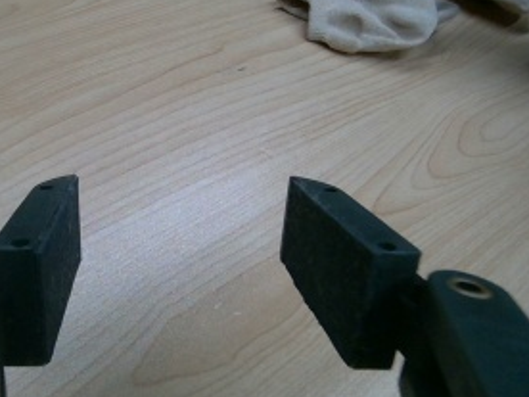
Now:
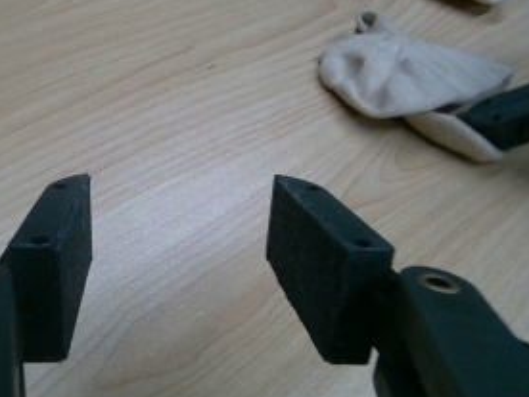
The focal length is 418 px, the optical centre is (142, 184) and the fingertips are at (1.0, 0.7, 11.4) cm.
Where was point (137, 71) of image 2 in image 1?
[168, 71]
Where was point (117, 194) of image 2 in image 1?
[151, 193]
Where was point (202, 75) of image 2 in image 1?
[232, 77]
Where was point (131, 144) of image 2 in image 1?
[164, 143]
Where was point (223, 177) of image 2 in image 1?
[255, 179]
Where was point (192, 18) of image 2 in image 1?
[222, 20]
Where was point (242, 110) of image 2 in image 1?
[273, 112]
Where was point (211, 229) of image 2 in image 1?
[245, 230]
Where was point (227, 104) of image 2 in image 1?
[258, 106]
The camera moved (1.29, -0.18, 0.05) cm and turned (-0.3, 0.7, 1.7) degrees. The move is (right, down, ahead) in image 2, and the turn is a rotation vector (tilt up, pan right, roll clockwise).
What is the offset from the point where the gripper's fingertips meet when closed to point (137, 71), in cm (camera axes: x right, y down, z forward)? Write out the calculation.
Match in image 1: (168, 71)
Lens distortion: small
Without the rotation = (168, 71) rotated by (0.3, -0.7, -1.7) degrees = (160, 68)
Parallax in x = 160 - 137 = 23 px
Pixels from centre = 160 - 142 = 18 px
Depth = (focal length * move right - pixels from centre * move ahead) / parallax = (418 * 1.29 - 18 * 0.05) / 23 = (539.22 - 0.9) / 23 = 538.32 / 23 = 23.4 cm
Right of the camera = (x - centre x) * depth / focal length = (137 - 142) * 23.4 / 418 = -0.3 cm
Down from the camera = (y - centre y) * depth / focal length = (71 - 184) * 23.4 / 418 = -6.3 cm
Offset = (right, down, depth) - fingertips = (-0.3, -6.3, 23.4) - (1.0, 0.7, 11.4) = (-1.3, -7.0, 12.0) cm
Between the fingers? no
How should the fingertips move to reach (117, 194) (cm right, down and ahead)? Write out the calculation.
Match in image 1: (151, 193)
Lens distortion: small
Without the rotation = (151, 193) rotated by (0.3, -0.7, -1.7) degrees = (146, 191)
Parallax in x = 146 - 117 = 29 px
Pixels from centre = 146 - 142 = 4 px
Depth = (focal length * move right - pixels from centre * move ahead) / parallax = (418 * 1.29 - 4 * 0.05) / 29 = (539.22 - 0.2) / 29 = 539.02 / 29 = 18.6 cm
Right of the camera = (x - centre x) * depth / focal length = (117 - 142) * 18.6 / 418 = -1.1 cm
Down from the camera = (y - centre y) * depth / focal length = (194 - 184) * 18.6 / 418 = 0.4 cm
Offset = (right, down, depth) - fingertips = (-1.1, 0.4, 18.6) - (1.0, 0.7, 11.4) = (-2.1, -0.3, 7.2) cm
Between the fingers? no
